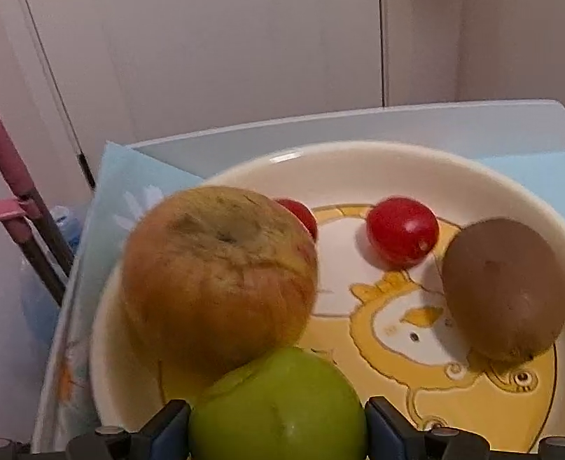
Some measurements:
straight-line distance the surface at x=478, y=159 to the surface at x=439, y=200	6.5 cm
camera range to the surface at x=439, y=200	25.1 cm
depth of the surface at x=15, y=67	104.8 cm
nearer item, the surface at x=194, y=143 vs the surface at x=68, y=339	the surface at x=68, y=339
